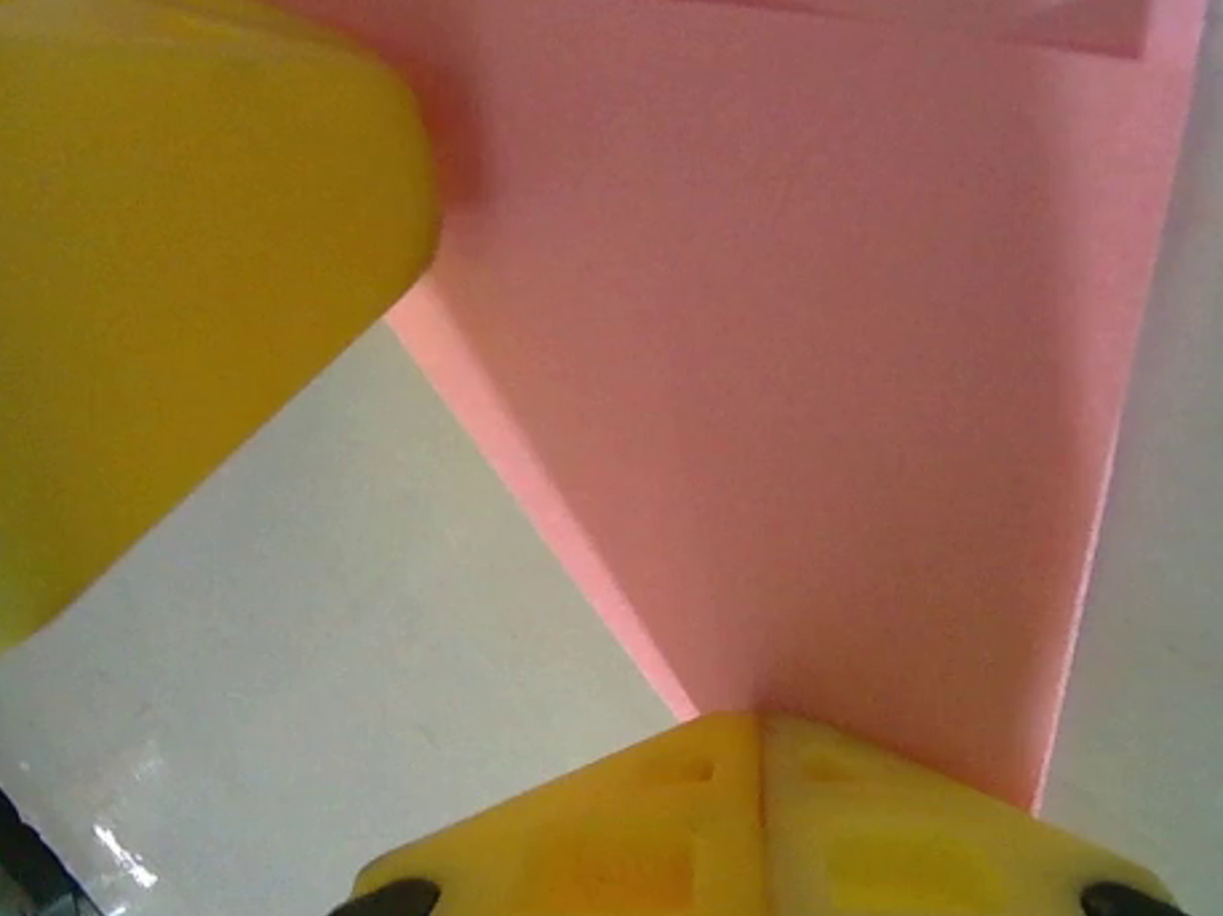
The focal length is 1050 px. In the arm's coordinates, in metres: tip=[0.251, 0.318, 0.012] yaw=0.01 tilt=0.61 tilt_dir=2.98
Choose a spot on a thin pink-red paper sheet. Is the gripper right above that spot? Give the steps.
Thin pink-red paper sheet: pixel (797, 54)
Going straight down, the gripper lands at: (770, 757)
Error right in the picture ≈ 0.003 m
Error up in the picture ≈ 0.061 m
Picture right, in the arm's axes = (cos(yaw), sin(yaw)) = (cos(0.01), sin(0.01)) = (1.000, 0.010)
Picture up, in the arm's axes = (-sin(yaw), cos(yaw)) = (-0.010, 1.000)
Move = error right × picture right + error up × picture up = 0.003 × (1.000, 0.010) + 0.061 × (-0.010, 1.000) = (0.002, 0.061) m
Target = tip + move = (0.251, 0.318) + (0.002, 0.061) = (0.253, 0.379) m
Distance to move = √(0.002² + 0.061²) = 0.061 m
Lined up (within 0.02 m)? 0.061 ≥ 0.02, so no
